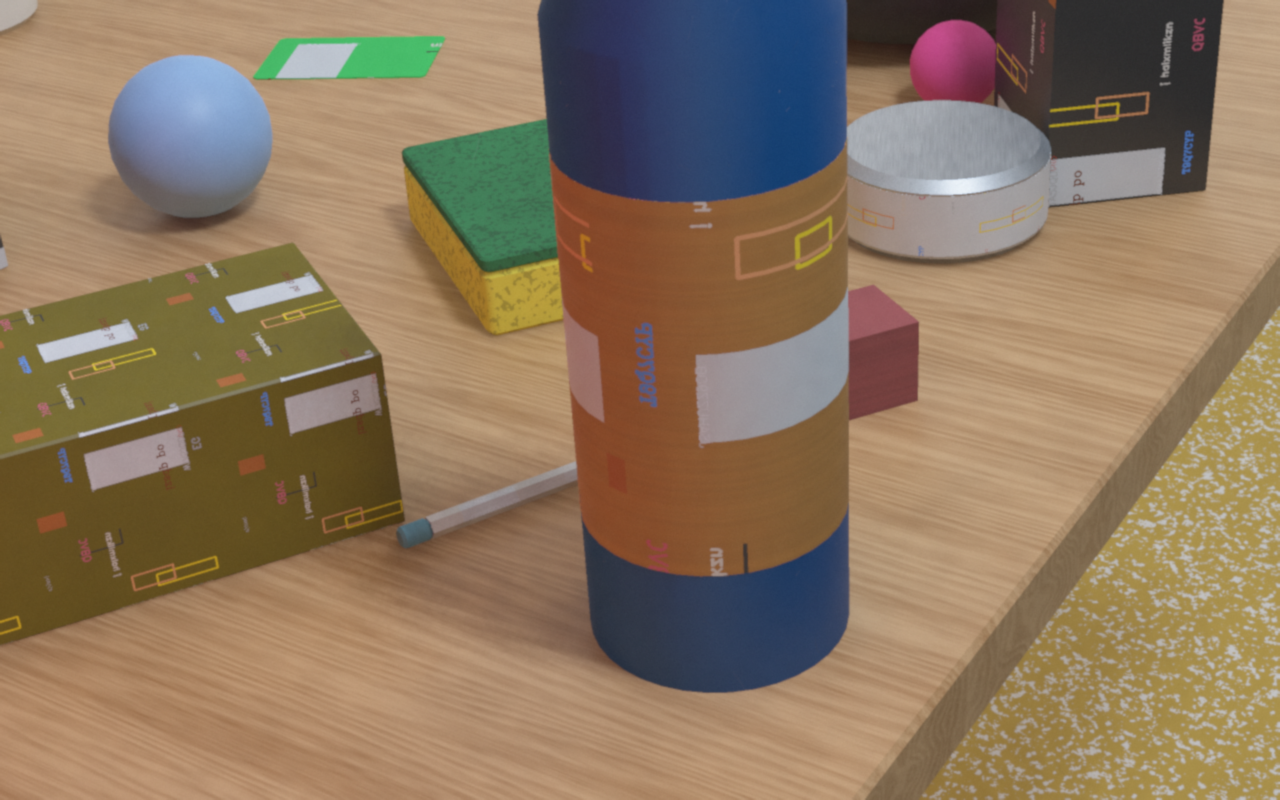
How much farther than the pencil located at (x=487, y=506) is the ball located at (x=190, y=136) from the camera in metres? about 0.167 metres
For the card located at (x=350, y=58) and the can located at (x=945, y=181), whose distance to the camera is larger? the card
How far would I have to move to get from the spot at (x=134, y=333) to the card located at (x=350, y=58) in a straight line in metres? about 0.396 metres
